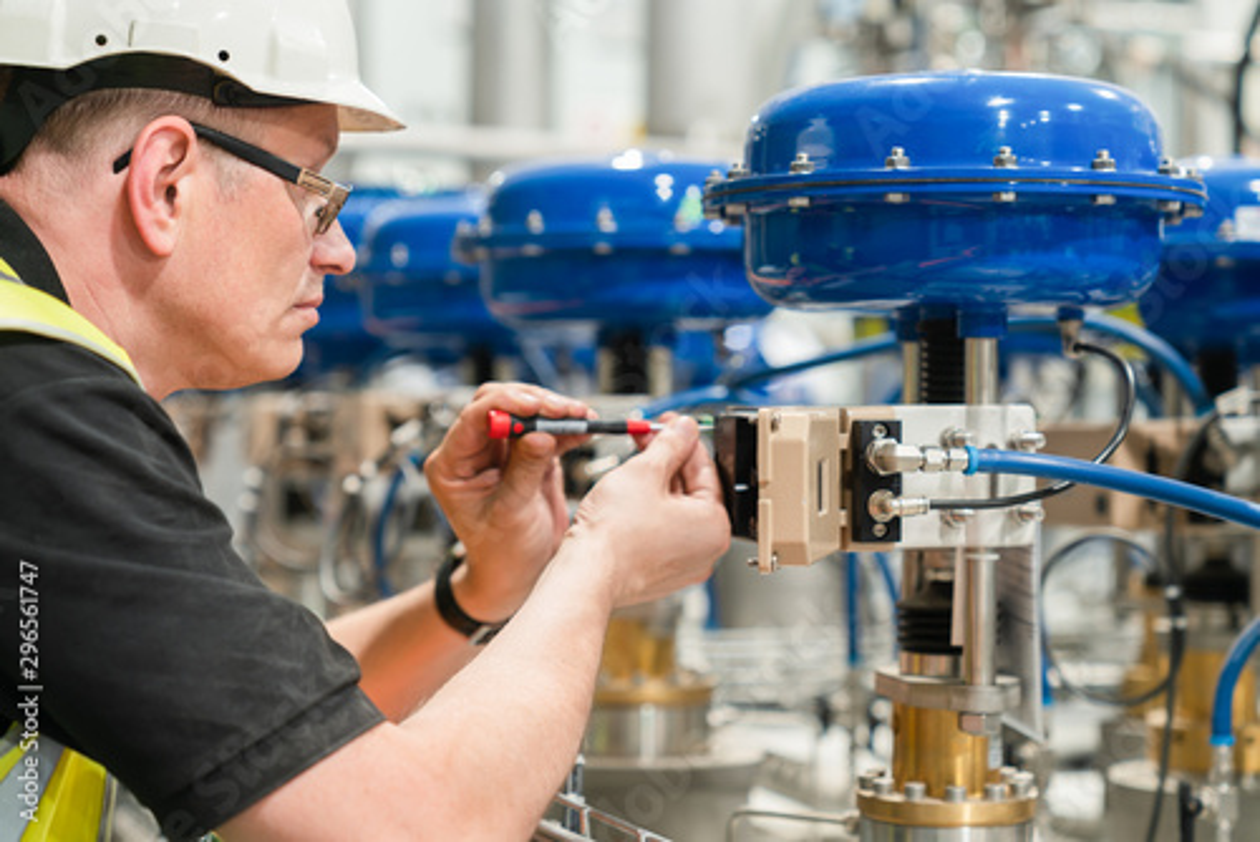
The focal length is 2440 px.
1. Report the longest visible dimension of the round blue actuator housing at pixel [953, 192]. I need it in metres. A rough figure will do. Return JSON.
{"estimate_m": 0.3}
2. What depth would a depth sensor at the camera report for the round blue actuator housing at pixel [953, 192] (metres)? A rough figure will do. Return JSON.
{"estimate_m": 1.6}
